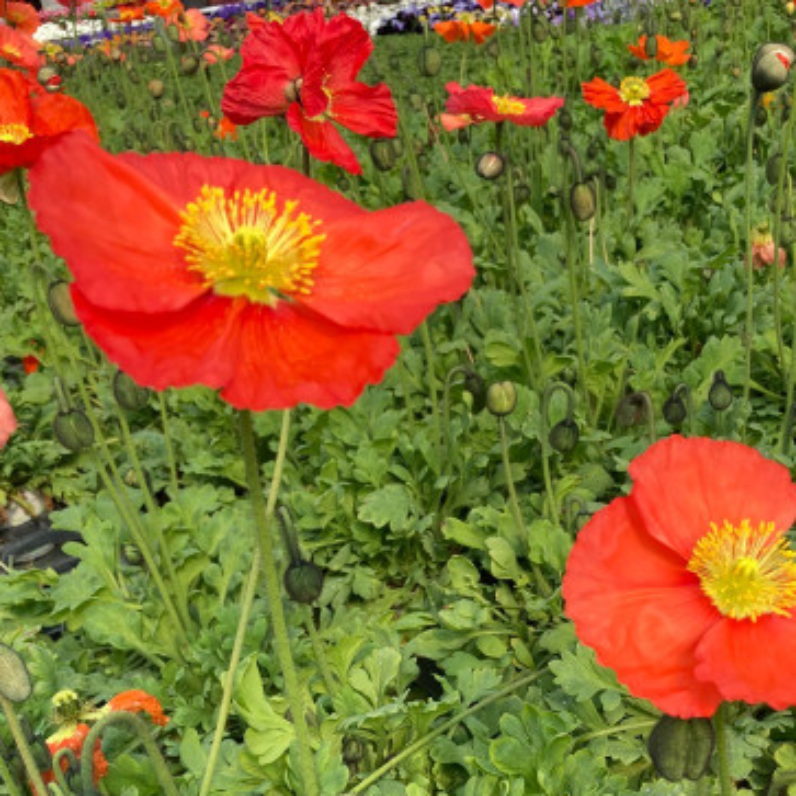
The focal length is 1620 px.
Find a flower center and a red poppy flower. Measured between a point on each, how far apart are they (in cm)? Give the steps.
Flower center: at (251, 244), depth ≈ 34.2 cm
Red poppy flower: at (242, 273), depth ≈ 34.1 cm
Difference in the image plane ≈ 0.6 cm
Depth difference = 34.2 - 34.1 = 0.1 cm
Straight-line distance = √(difference in the image plane² + depth difference²) = √(0.6² + 0.1²) = 0.6 cm
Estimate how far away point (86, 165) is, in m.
0.33
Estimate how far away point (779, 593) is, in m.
0.35
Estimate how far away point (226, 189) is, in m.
0.36
